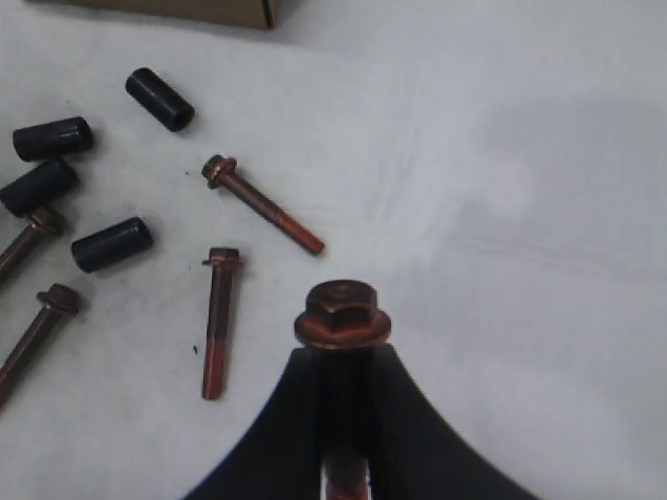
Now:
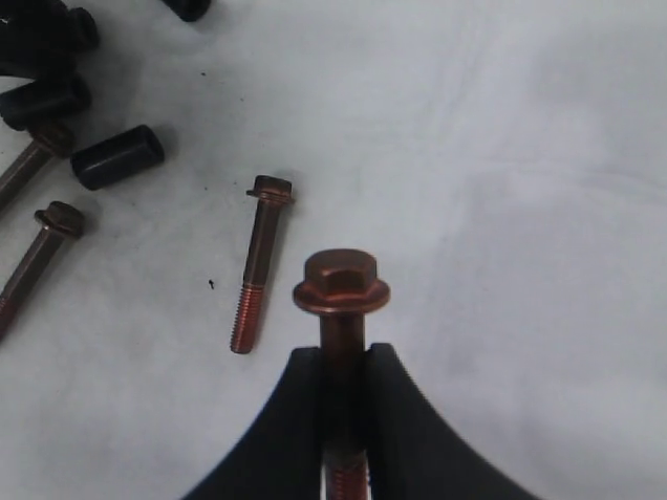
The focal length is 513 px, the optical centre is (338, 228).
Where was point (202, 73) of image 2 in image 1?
[186, 173]
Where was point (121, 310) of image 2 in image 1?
[111, 377]
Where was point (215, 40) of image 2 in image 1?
[196, 146]
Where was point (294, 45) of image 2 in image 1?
[262, 150]
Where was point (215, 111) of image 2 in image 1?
[196, 203]
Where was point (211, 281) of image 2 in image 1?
[195, 347]
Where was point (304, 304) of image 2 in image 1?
moved
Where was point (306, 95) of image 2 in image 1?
[273, 190]
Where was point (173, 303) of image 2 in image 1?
[159, 368]
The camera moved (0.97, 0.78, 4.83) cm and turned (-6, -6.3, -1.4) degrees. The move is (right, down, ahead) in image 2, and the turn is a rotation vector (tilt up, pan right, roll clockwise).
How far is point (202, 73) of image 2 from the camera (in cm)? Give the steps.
In image 1: (186, 173)
Lens distortion: small
With the camera's turn undone = (186, 173) rotated by (6, 6.3, 1.4) degrees = (246, 117)
Shift in x = 246 - 202 = 44 px
Pixels from centre = 246 - 338 = -92 px
Depth = (focal length * move right - pixels from centre * move ahead) / shift = (513 * 0.97 - (-92) * 4.83) / 44 = (497.61 - (-444.36)) / 44 = 941.97 / 44 = 21.4 cm
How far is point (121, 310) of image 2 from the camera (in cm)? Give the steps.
In image 1: (111, 377)
Lens distortion: small
With the camera's turn undone = (111, 377) rotated by (6, 6.3, 1.4) degrees = (177, 311)
Shift in x = 177 - 121 = 56 px
Pixels from centre = 177 - 338 = -161 px
Depth = (focal length * move right - pixels from centre * move ahead) / shift = (513 * 0.97 - (-161) * 4.83) / 56 = (497.61 - (-777.63)) / 56 = 1275.24 / 56 = 22.8 cm
